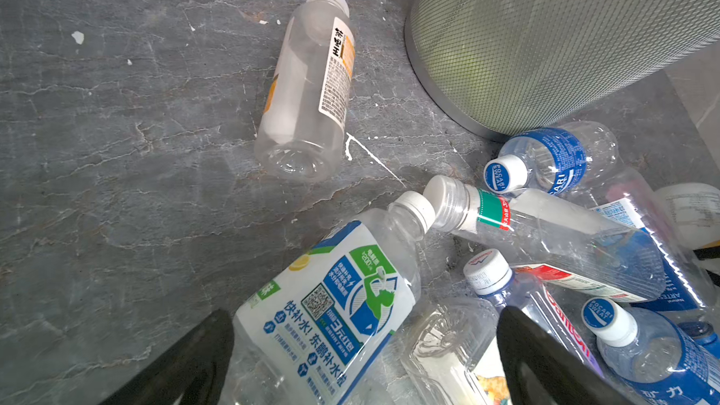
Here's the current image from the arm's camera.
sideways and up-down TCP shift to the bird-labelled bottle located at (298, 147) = left by 0.040 m, then up by 0.025 m
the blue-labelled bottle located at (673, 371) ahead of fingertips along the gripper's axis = 0.058 m
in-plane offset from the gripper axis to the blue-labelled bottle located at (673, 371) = right by 0.238 m, then down by 0.136 m
